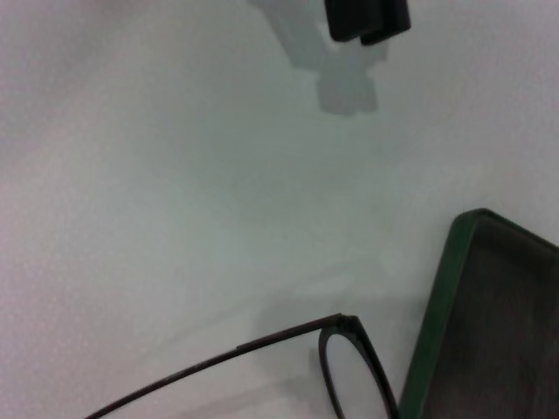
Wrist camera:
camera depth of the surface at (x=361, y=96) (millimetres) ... 253
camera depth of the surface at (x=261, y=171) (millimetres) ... 229
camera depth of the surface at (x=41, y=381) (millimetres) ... 187
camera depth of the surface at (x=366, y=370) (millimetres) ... 235
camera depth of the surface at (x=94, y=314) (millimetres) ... 197
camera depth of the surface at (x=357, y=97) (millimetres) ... 252
